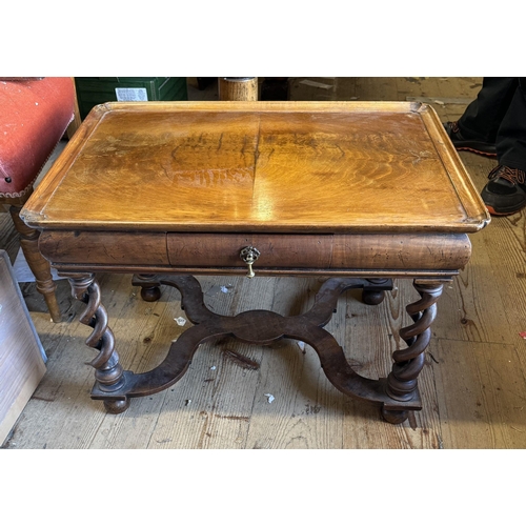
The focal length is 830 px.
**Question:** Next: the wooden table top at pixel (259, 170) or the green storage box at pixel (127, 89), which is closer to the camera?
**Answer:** The wooden table top is the nearer one.

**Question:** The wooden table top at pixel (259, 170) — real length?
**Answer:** I'd put the wooden table top at pixel (259, 170) at 0.9 metres.

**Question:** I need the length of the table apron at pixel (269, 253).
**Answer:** Around 0.8 metres long.

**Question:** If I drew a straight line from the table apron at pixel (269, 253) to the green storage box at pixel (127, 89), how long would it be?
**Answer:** About 1.4 metres, straight-line.

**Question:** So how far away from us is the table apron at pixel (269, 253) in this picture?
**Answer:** I'd say 1.6 metres.

